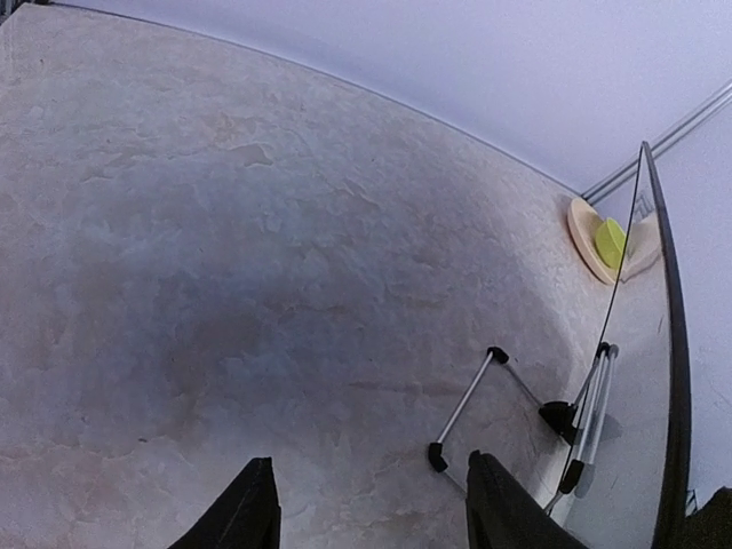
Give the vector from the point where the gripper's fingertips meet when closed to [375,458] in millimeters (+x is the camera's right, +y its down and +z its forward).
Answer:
(5, 86, 188)

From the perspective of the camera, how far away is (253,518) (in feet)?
0.24

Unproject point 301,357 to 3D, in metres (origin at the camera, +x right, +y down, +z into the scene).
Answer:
(-0.048, 0.060, 0.291)

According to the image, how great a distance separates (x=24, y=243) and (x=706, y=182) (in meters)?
1.09

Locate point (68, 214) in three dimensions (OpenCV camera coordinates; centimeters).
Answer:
(-21.8, -4.4, 23.7)

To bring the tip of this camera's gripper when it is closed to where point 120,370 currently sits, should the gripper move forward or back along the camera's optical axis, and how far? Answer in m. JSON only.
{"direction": "forward", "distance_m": 0.122}

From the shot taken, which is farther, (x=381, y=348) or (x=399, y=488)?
(x=381, y=348)

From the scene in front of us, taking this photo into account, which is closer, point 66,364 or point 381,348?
point 66,364

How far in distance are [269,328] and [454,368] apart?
0.18 meters

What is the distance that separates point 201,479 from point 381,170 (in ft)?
1.19

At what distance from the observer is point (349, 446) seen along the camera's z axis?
0.28 m

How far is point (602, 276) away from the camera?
0.66 meters

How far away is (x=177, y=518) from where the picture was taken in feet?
0.63

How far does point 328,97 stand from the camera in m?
0.47

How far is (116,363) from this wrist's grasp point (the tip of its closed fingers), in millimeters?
200

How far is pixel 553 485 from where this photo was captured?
364mm

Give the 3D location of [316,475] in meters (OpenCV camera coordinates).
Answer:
(-0.035, 0.137, 0.252)

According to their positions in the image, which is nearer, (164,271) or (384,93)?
(164,271)

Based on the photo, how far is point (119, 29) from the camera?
34.0 centimetres

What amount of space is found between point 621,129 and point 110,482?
3.167ft

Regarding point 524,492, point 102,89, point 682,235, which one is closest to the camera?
point 524,492

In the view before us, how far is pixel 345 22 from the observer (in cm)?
46.6

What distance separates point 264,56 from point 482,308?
1.326ft

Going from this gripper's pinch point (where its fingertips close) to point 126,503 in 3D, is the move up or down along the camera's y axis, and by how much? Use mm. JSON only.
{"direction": "down", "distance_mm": 82}

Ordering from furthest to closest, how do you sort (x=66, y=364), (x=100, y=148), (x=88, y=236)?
(x=100, y=148), (x=88, y=236), (x=66, y=364)

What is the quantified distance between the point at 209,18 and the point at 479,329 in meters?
0.51

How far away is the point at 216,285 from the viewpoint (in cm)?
28.1
